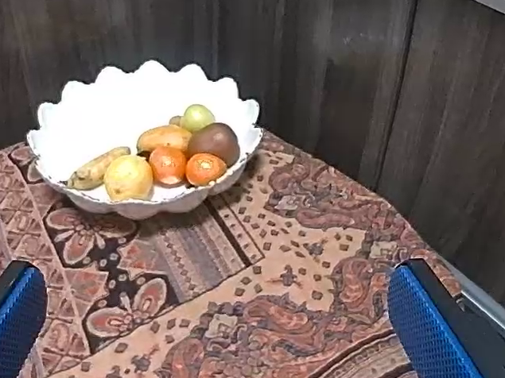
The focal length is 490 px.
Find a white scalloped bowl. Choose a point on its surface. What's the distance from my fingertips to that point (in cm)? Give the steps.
Where the fingertips would meet: pixel (219, 264), depth ≈ 12.9 cm
White scalloped bowl: pixel (105, 114), depth ≈ 66.7 cm
Forward = object depth - fingertip depth = 66.7 - 12.9 = 53.8 cm
Right of the fingertips ≈ -15.3 cm
Down from the fingertips ≈ -5.5 cm
Distance = √(forward² + right² + down²) = √(53.8² + (-15.3)² + (-5.5)²) = 56.2 cm
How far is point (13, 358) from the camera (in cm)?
9.2
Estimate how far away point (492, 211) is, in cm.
46.3
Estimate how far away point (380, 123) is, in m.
0.572
